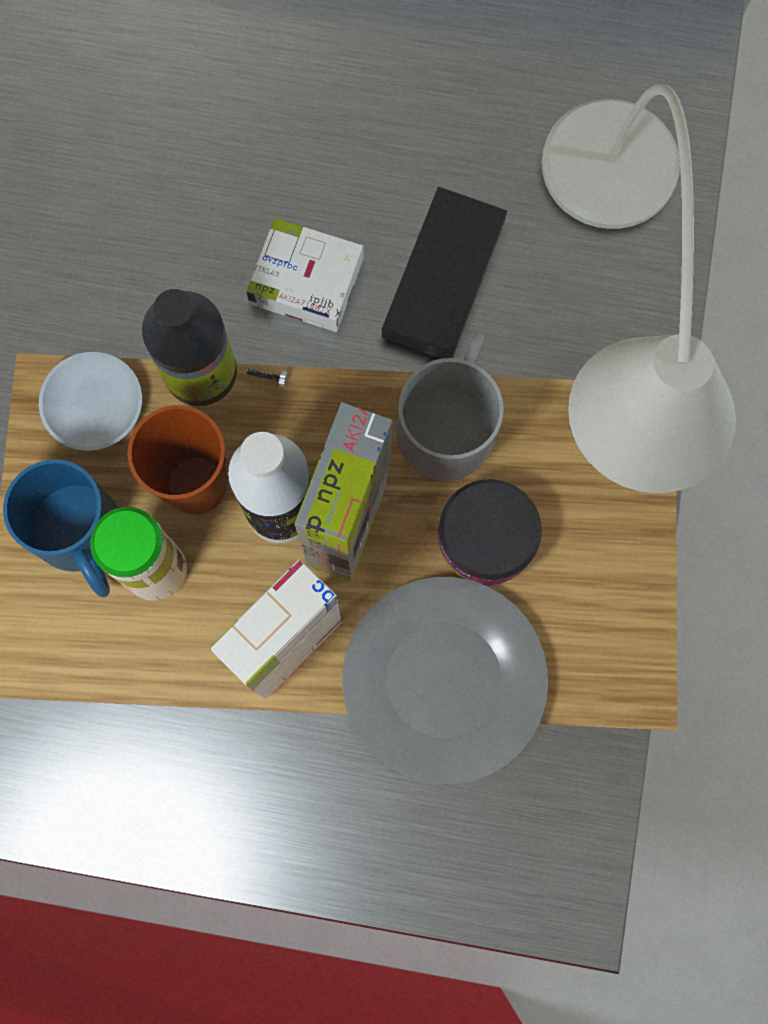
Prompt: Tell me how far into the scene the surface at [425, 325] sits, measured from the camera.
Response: 1.05 m

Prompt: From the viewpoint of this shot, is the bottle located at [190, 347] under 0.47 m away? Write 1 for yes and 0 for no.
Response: 0

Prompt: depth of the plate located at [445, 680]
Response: 1.00 m

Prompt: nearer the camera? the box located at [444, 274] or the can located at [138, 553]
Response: the can

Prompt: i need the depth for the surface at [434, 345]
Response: 1.04 m

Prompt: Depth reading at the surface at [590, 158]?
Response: 1.09 m

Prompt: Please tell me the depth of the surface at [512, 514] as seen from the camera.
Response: 1.00 m

